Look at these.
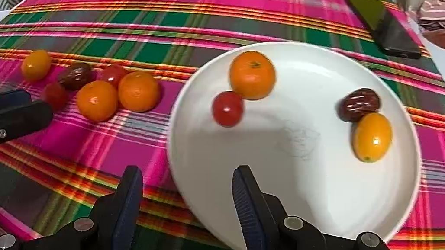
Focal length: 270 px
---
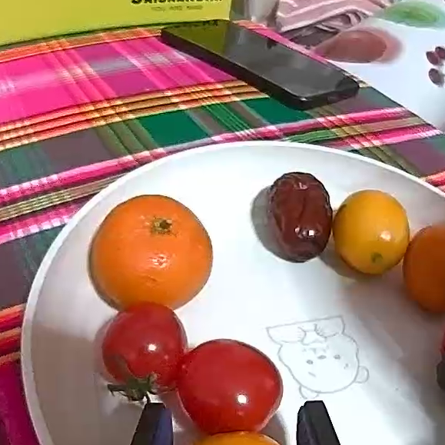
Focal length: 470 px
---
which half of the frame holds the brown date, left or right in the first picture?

right

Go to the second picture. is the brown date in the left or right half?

right

